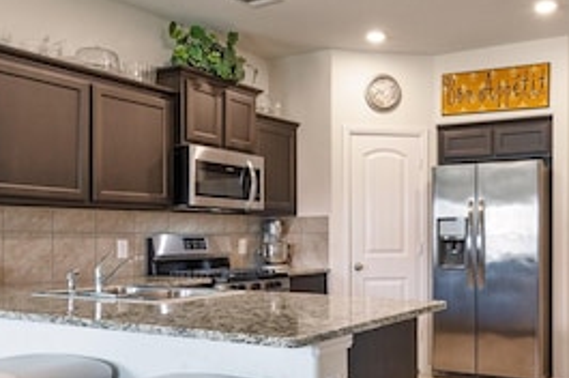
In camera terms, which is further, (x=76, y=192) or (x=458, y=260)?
(x=458, y=260)

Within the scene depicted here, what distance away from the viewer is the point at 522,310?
4.57m

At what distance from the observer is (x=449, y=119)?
528 cm

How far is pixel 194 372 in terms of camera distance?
2.10 metres

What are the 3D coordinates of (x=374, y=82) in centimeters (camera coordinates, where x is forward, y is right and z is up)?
(536, 75, 84)

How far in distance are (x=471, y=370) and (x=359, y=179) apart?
1.72 metres

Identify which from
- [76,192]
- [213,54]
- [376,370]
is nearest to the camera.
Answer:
[376,370]

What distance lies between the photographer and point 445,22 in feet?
14.8

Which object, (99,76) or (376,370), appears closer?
(376,370)

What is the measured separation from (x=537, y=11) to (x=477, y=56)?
0.97 m

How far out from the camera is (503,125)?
499 centimetres

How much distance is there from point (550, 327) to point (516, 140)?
143 cm

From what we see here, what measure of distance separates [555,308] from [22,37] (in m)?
3.86

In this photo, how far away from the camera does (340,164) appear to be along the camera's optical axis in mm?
5274

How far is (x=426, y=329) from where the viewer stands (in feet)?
17.3

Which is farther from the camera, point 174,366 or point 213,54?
point 213,54

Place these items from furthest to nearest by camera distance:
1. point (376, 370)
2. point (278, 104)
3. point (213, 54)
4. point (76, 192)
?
point (278, 104)
point (213, 54)
point (76, 192)
point (376, 370)

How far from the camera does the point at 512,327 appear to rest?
4.60 m

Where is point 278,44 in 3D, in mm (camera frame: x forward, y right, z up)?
(5212, -23, 1095)

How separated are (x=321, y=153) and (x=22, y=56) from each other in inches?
97.2

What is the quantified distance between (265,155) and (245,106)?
1.48ft

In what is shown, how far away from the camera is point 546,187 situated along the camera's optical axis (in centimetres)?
470

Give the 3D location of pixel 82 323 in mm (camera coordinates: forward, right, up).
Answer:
(2173, -632, -433)
